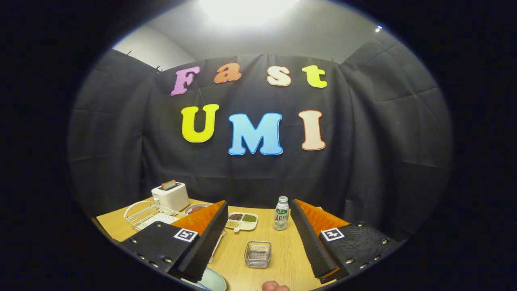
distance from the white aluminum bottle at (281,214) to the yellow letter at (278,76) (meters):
1.00
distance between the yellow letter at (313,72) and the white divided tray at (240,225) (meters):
1.27
